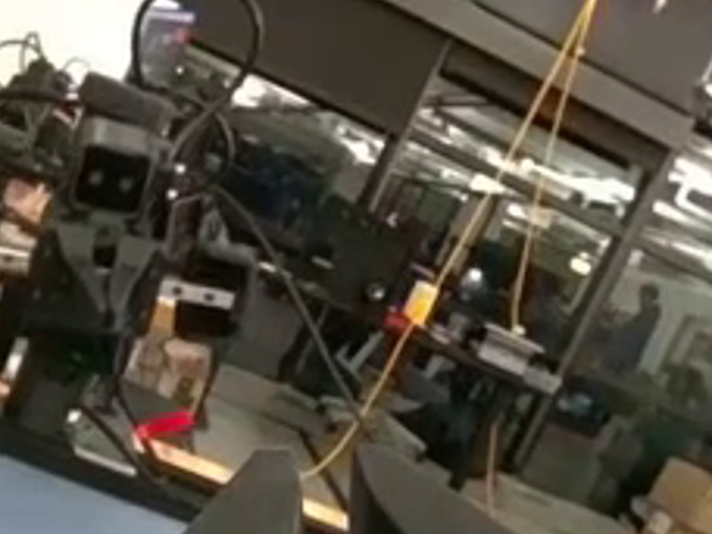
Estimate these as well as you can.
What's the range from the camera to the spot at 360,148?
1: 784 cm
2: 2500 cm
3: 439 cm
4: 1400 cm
3
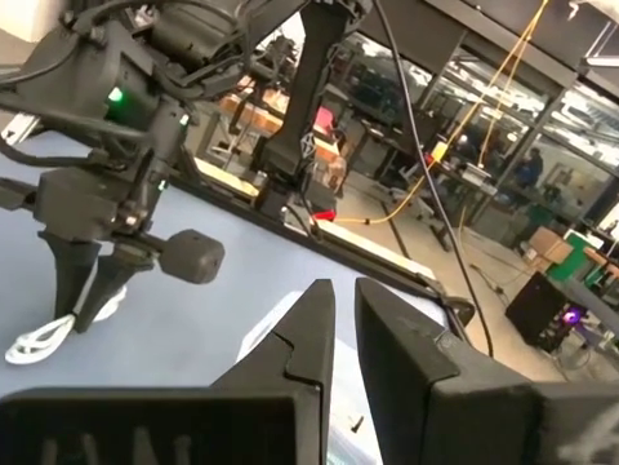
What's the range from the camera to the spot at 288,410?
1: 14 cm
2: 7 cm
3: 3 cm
3
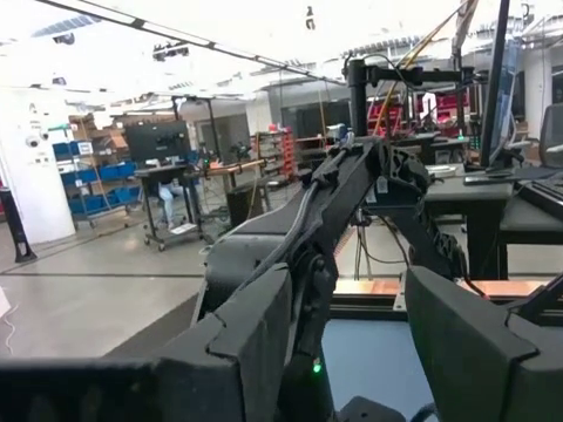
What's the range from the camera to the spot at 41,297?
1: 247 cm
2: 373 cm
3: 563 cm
2
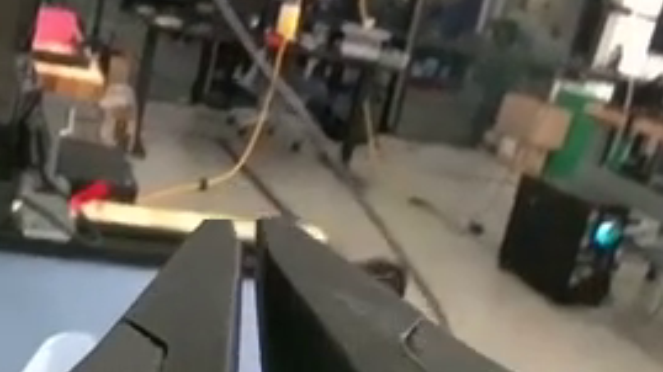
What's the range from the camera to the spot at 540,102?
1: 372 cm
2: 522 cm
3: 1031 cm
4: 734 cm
2
